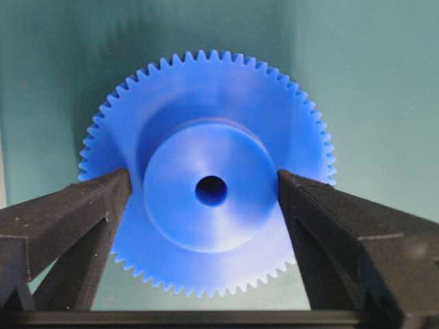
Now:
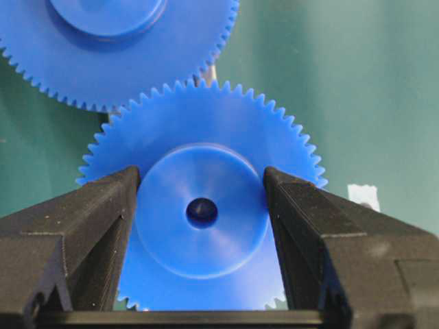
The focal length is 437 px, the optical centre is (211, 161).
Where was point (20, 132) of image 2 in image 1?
out of view
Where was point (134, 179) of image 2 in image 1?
moved
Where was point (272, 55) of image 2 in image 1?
out of view
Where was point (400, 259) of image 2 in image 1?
on the gripper
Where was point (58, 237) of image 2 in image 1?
on the gripper
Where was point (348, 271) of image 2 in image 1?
on the gripper
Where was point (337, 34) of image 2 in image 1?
out of view
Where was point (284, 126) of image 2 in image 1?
moved
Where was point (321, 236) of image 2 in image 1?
on the gripper
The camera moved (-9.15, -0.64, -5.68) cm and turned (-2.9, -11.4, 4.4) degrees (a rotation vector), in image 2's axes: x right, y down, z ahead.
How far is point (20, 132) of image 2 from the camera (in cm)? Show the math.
Match in image 1: out of view, so can't triangulate
Estimated depth ≈ 22.9 cm
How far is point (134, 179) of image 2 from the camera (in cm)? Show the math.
Match in image 1: it moved, so can't triangulate
Estimated depth ≈ 14.5 cm
